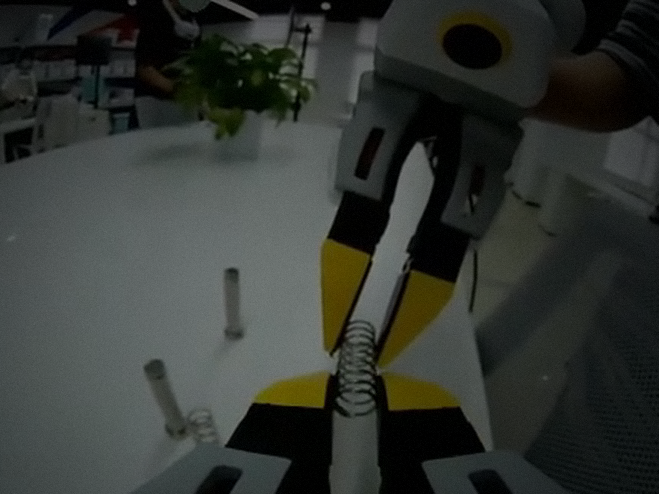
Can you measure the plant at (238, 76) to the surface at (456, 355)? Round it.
74 cm.
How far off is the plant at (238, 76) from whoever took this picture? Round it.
67 cm.
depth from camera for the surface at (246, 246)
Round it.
37 cm.
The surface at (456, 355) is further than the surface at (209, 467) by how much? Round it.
19 cm.
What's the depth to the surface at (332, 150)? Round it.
105 cm.
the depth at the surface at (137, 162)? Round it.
67 cm.
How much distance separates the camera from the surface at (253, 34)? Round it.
408 cm.
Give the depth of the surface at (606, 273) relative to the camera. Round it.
18 cm.
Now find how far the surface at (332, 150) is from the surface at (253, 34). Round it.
440 cm.
